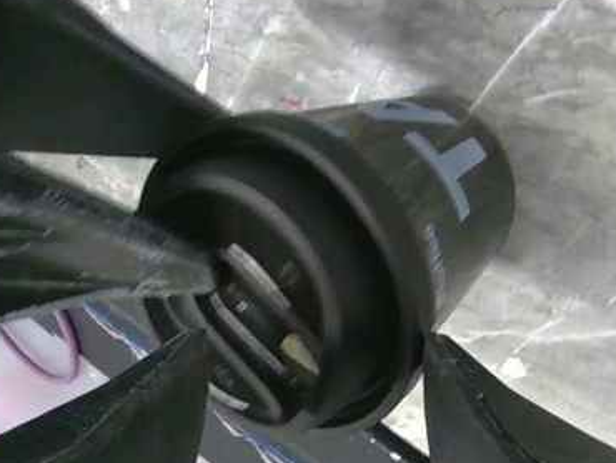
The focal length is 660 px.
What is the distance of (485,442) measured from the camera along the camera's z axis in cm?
8.2

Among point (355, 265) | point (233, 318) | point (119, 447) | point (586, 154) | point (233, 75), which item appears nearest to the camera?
point (119, 447)

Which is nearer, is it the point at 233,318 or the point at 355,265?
the point at 355,265

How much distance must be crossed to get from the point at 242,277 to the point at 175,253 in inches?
0.64

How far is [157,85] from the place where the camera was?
16.8cm

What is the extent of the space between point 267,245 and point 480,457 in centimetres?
7.5

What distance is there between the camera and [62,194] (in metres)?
0.139

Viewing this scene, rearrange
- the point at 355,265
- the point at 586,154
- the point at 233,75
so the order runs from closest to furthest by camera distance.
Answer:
the point at 355,265, the point at 586,154, the point at 233,75

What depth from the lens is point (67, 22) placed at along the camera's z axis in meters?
0.157

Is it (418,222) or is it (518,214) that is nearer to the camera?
(418,222)

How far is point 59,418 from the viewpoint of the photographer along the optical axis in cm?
9.3

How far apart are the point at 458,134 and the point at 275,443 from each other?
0.784ft

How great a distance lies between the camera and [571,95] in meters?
0.195

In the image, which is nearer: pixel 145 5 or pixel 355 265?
pixel 355 265

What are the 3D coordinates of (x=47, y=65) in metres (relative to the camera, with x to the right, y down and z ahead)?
(-0.064, -0.041, 0.165)

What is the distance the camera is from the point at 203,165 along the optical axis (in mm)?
152

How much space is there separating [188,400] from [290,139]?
5.9cm

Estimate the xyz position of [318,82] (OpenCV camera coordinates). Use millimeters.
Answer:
(4, -57, 255)

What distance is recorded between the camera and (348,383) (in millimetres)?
143

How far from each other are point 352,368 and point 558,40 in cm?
11.9

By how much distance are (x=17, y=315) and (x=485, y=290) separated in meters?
0.159

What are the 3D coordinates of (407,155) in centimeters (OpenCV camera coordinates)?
(2.5, -1.9, 16.3)

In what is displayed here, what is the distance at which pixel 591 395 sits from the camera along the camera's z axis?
0.228m
